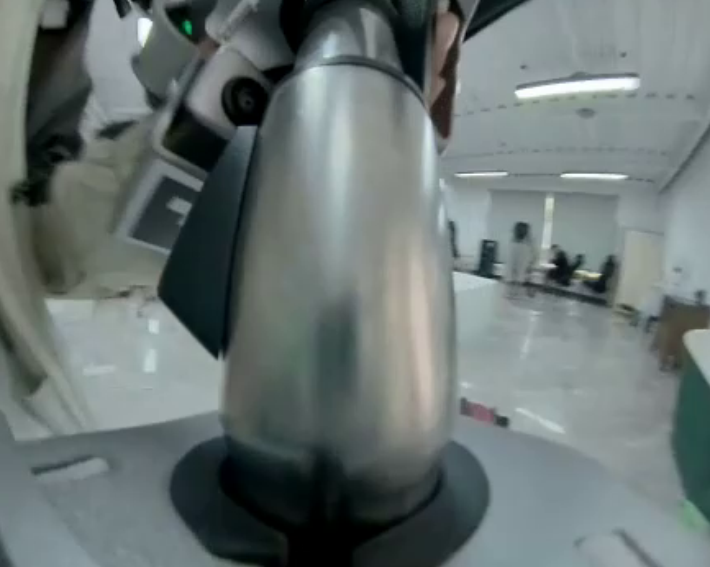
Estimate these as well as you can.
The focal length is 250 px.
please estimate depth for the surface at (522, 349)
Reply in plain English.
The distance from the camera to the surface at (522, 349) is 2.31 metres.
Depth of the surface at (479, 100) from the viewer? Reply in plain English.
The surface at (479, 100) is at a depth of 2.68 metres.
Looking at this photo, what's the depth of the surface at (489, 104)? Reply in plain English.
From the lens, the surface at (489, 104) is about 2.71 metres away.
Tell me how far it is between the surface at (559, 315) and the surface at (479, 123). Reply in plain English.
The distance of the surface at (559, 315) from the surface at (479, 123) is about 3.43 metres.
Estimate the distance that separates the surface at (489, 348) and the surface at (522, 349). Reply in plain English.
The Euclidean distance from the surface at (489, 348) to the surface at (522, 349) measures 0.39 metres.
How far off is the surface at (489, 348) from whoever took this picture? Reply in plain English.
The estimated depth of the surface at (489, 348) from the camera is 2.34 metres.
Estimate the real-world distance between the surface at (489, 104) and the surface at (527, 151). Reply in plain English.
Between the surface at (489, 104) and the surface at (527, 151), the distance is 2.03 metres.
